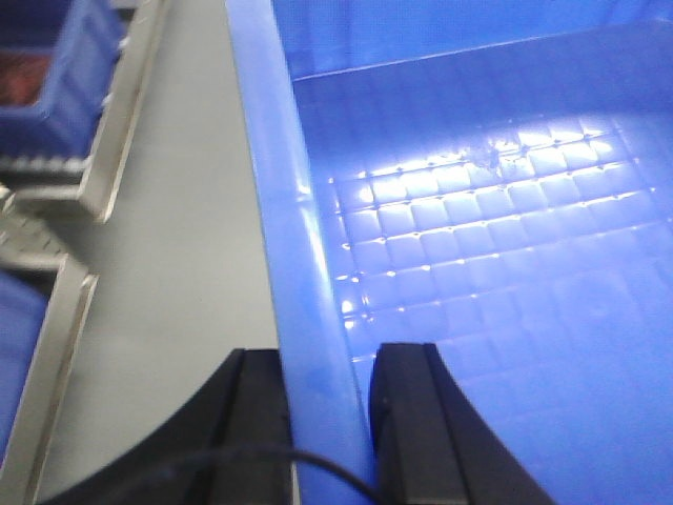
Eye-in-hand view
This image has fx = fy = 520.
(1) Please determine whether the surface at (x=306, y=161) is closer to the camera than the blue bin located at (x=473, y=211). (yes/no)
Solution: yes
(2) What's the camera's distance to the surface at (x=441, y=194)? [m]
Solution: 0.313 m
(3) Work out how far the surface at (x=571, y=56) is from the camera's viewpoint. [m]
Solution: 0.416 m
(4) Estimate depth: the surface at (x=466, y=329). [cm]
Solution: 27.6 cm
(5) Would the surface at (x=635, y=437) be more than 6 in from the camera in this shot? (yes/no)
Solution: yes
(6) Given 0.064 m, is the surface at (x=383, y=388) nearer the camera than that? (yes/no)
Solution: no
